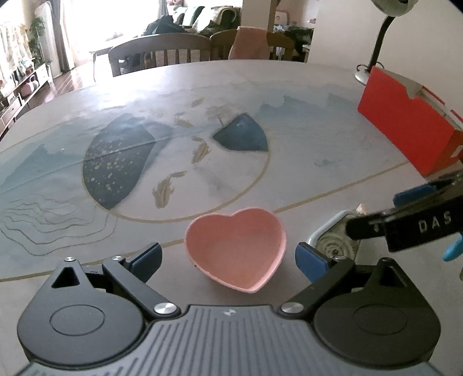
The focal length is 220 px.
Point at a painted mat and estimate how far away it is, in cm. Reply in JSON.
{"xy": [174, 145], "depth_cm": 24.7}
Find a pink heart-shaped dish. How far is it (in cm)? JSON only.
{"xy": [236, 247], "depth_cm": 14.7}
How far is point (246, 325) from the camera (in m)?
0.053
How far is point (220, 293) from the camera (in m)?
0.143
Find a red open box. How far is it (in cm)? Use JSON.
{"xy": [405, 130], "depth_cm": 26.5}
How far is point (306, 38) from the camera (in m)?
2.489
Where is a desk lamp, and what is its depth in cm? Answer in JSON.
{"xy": [379, 40], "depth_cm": 42.9}
